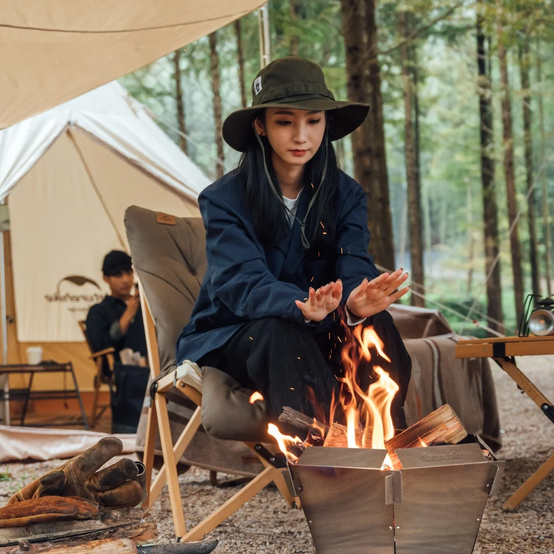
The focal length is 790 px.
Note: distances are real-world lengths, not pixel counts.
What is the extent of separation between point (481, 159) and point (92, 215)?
7749 mm

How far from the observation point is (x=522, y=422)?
507 centimetres

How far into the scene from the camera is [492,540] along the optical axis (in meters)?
2.26

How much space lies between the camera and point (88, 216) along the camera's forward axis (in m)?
6.66

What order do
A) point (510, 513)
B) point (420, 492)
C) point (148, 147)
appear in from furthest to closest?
point (148, 147) > point (510, 513) > point (420, 492)

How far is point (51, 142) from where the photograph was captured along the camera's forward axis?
4746 mm

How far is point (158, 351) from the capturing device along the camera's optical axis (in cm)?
278

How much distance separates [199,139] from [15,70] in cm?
2092

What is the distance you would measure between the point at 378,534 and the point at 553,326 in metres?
1.40

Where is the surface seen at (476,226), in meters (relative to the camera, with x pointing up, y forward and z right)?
(1.39, 21.70, 5.49)

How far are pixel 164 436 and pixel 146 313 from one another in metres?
0.53

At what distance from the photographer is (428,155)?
29.0 meters

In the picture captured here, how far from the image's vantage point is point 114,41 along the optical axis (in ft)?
10.2

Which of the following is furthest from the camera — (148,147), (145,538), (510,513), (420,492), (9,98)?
(148,147)

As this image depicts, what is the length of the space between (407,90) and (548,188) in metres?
11.1

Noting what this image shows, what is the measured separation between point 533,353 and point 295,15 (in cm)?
890

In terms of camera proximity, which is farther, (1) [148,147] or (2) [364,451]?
(1) [148,147]

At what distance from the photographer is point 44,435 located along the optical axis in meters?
4.33

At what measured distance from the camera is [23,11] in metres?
2.82

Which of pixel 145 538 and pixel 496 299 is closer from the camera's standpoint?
pixel 145 538

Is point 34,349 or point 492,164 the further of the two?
point 492,164

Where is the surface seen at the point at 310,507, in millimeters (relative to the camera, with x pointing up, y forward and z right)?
(-478, 1616, 69)

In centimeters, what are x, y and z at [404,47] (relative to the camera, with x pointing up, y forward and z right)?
(351, 1215, 195)
